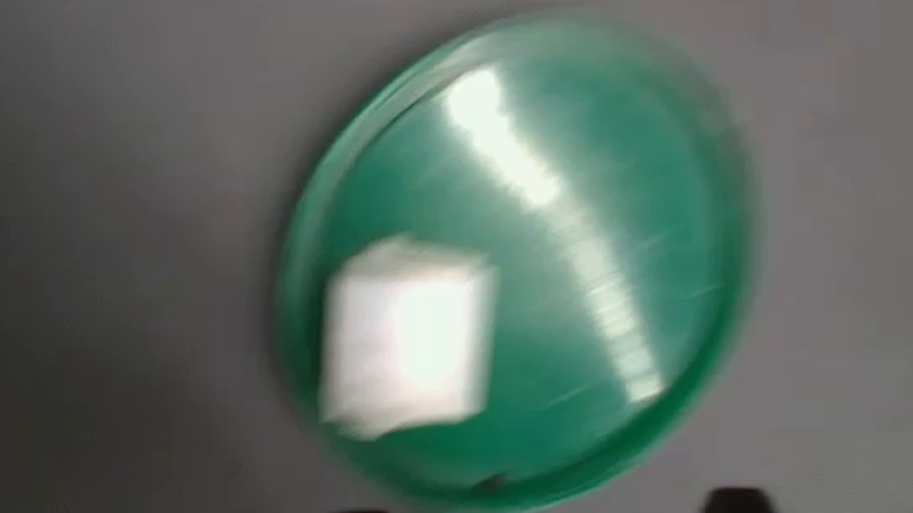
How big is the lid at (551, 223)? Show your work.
True span: about 9.8 cm
Edges: (355, 464), (684, 62)
Span in the image = sqrt((684 - 355)^2 + (464 - 62)^2) = 519 px
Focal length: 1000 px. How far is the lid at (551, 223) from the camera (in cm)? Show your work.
Distance = focal length * true span / span in the image = 1000 * 9.8 / 519 = 18.9 cm
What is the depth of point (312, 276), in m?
0.18
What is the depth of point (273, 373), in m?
0.18
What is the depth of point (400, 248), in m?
0.18
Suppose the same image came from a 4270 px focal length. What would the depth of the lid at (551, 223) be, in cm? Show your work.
Distance = focal length * true span / span in the image = 4270 * 9.8 / 519 = 80.6 cm
